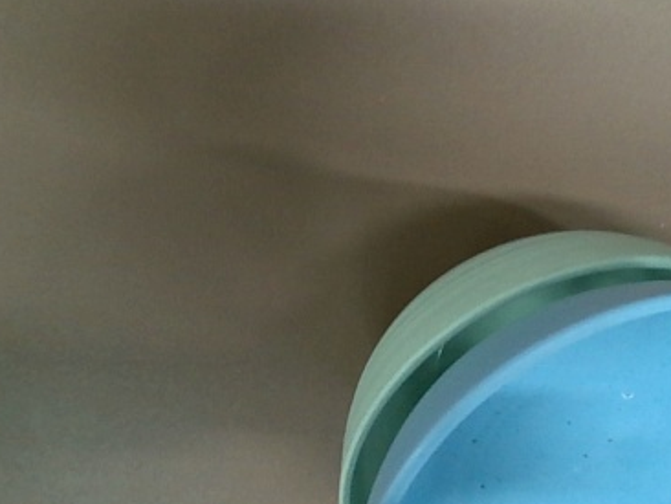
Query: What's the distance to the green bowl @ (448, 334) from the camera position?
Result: About 6.5 inches
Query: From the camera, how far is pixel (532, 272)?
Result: About 6.6 inches
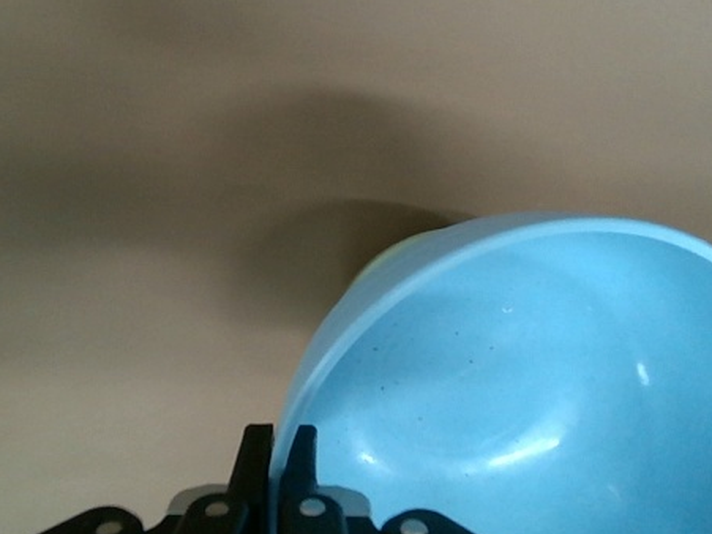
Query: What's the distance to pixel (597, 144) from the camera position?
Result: About 14.0 inches
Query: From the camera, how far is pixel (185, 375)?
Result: About 14.6 inches
